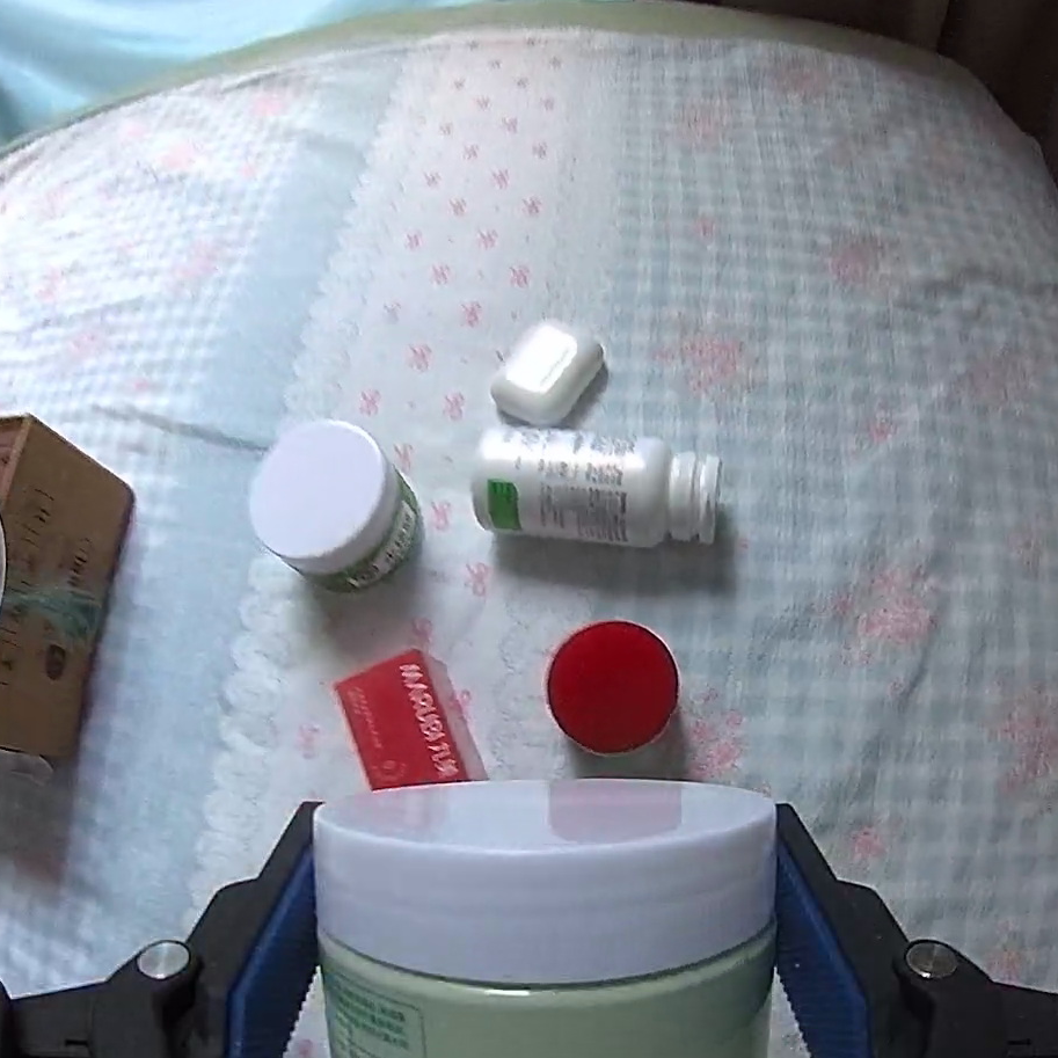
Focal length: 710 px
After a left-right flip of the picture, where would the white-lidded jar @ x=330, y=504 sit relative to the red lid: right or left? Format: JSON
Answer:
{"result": "right"}
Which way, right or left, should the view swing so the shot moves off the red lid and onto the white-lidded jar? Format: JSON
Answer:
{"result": "left"}
